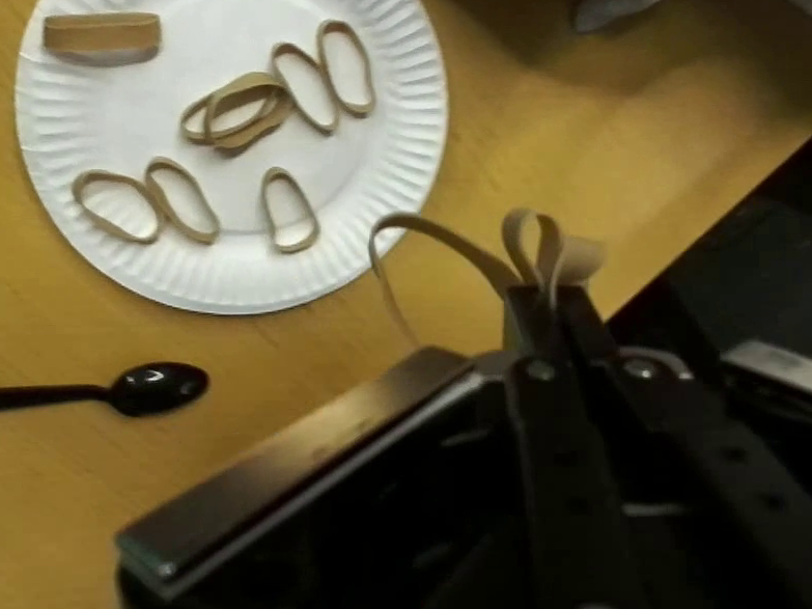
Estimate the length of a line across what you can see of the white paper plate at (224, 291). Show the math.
Actual size ~ 22.7 cm
Edge pixels: (15, 103), (447, 103)
Size in the image = 447 - 15 = 432 px
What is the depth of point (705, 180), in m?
0.520
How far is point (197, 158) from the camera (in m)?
0.421
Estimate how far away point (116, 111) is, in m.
0.401
